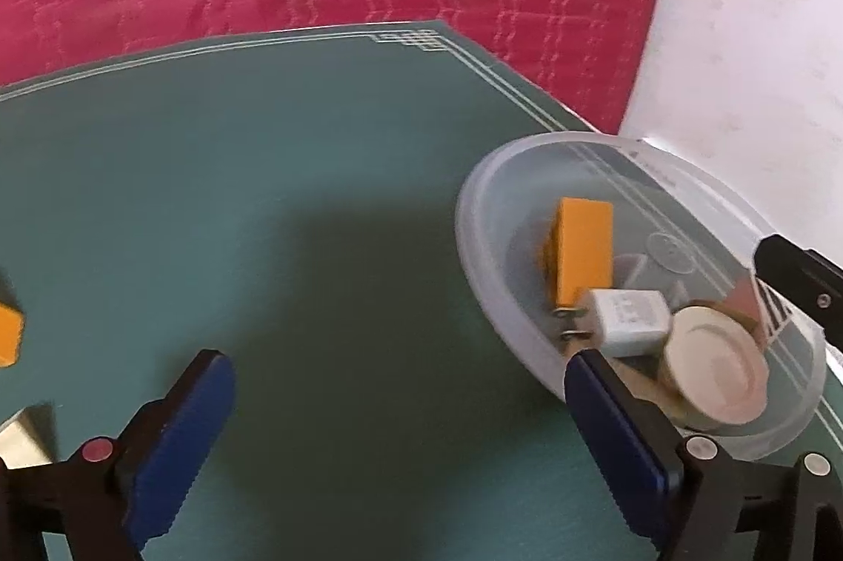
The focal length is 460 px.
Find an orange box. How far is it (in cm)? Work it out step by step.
Pixel: (578, 252)
Edges: (577, 198), (577, 300)
Apparent size = 300 - 198 = 102 px
Actual size ≈ 4.9 cm
Depth = focal length · actual size / apparent size = 460 · 4.9 / 102 = 22.1 cm
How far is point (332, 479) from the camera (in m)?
0.143
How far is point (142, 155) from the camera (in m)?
0.273
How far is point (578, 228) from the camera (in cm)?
21.0
